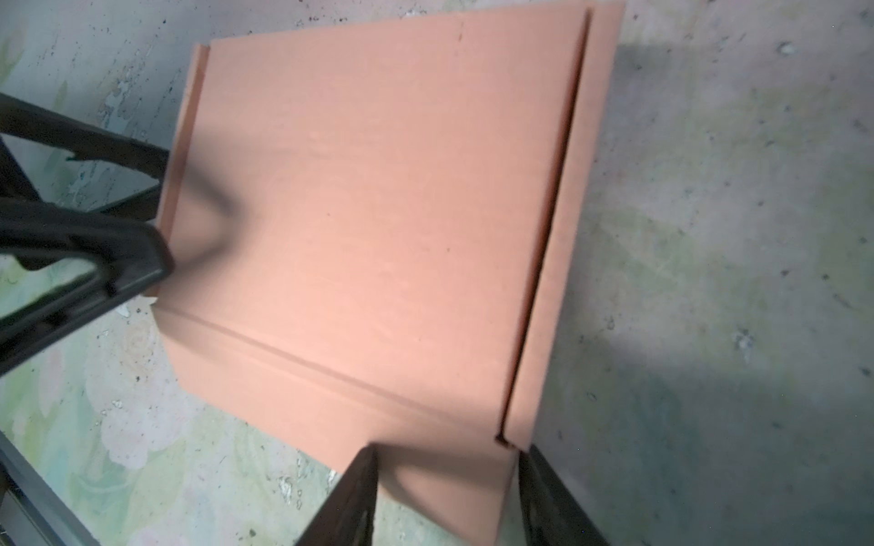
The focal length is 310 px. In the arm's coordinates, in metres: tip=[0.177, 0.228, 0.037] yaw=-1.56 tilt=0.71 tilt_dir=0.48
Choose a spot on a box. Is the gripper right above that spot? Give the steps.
Box: pixel (378, 169)
Spot straight below the gripper: (441, 462)
Gap right in the image ≈ -0.011 m
Gap up in the image ≈ 0.081 m
Image right, in the arm's axes = (cos(yaw), sin(yaw)) = (cos(-1.56), sin(-1.56)) = (0.011, -1.000)
Image up, in the arm's axes = (-sin(yaw), cos(yaw)) = (1.000, 0.011)
Move = gap right × image right + gap up × image up = -0.011 × (0.011, -1.000) + 0.081 × (1.000, 0.011) = (0.081, 0.012) m
Goal = tip + move = (0.177, 0.228) + (0.081, 0.012) = (0.258, 0.240) m
Length of the move = √(0.081² + 0.012²) = 0.082 m
Lined up (within 0.02 m)? 0.082 ≥ 0.02, so no
